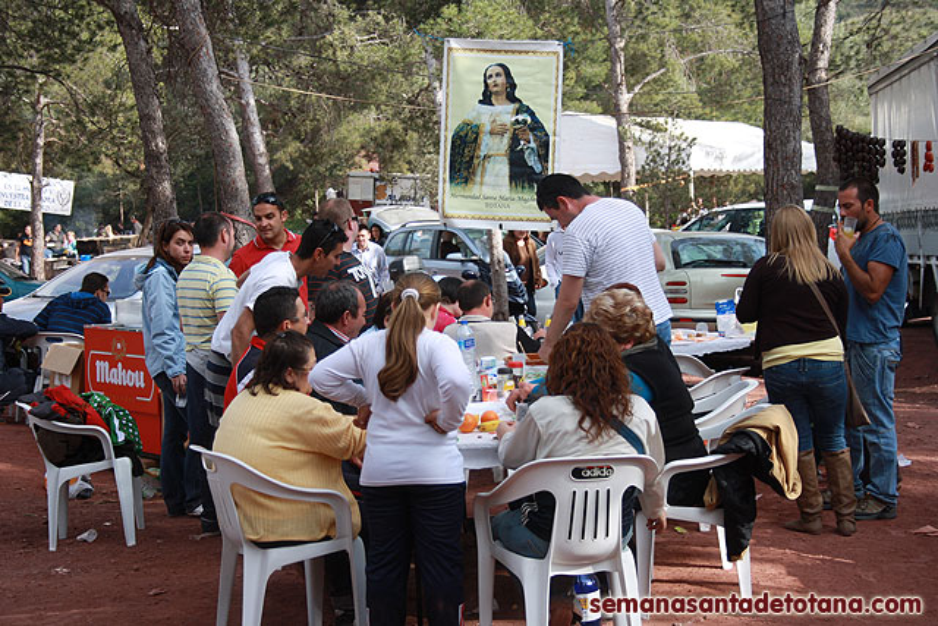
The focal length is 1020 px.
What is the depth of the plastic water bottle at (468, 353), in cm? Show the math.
Edge pixels: (459, 320), (477, 393)
Physical size ≈ 41.6 cm
Size in the image = √((477 − 459)² + (393 − 320)²) = 75 px
Depth = focal length × physical size / size in the image = 1020 × 41.6 / 75 = 565.8 cm
